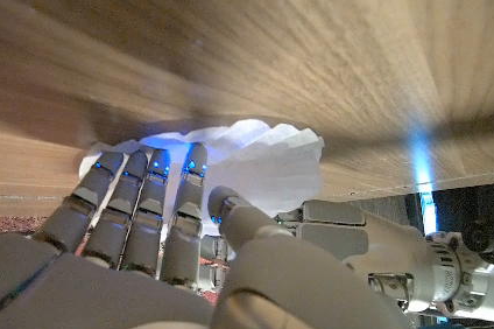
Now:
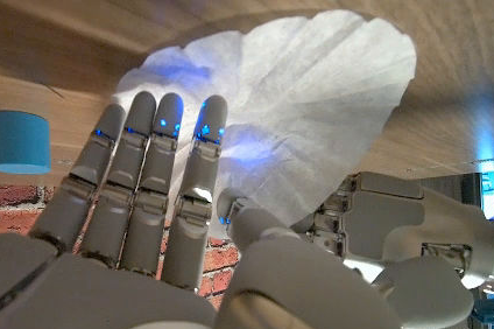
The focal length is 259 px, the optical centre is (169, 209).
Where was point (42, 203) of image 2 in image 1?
out of view
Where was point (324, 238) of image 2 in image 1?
hidden
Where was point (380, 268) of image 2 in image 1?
out of view
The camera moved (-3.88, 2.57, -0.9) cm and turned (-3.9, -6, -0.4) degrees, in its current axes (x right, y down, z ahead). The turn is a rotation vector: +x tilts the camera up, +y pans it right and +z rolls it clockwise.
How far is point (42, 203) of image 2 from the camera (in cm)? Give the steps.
Same point in image 1: out of view, so can't triangulate
Estimated depth ~ 56.8 cm
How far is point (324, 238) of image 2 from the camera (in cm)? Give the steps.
Same point in image 1: hidden, so can't triangulate
Estimated depth ~ 21.7 cm
